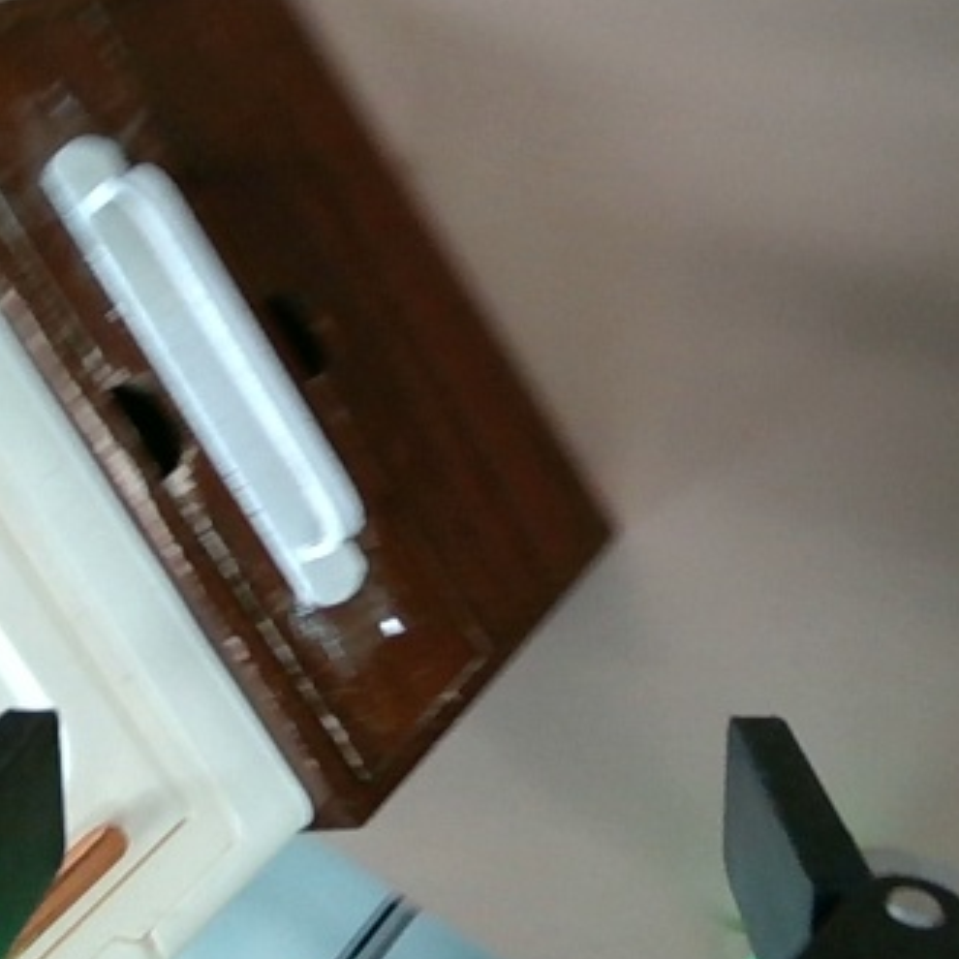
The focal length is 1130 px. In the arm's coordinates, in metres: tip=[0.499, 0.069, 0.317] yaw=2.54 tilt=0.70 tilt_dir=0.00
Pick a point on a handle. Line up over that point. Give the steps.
Handle: at (210, 373)
Spot straight below the gripper: (956, 67)
Gap right in the picture ~ -0.218 m
Gap up in the picture ~ -0.116 m
Picture right, in the arm's axes = (cos(yaw), sin(yaw)) = (cos(2.54), sin(2.54)) = (-0.824, 0.566)
Picture up, in the arm's axes = (-sin(yaw), cos(yaw)) = (-0.566, -0.824)
Move = gap right * picture right + gap up * picture up = -0.218 * (-0.824, 0.566) + (-0.116) * (-0.566, -0.824) = (0.245, -0.028) m
New position = tip + move = (0.499, 0.069) + (0.245, -0.028) = (0.744, 0.041) m
Length of the move = sqrt(0.245**2 + (-0.028)**2) = 0.247 m
Lined up to begin with (within 0.02 m)? 0.247 >= 0.02, so no
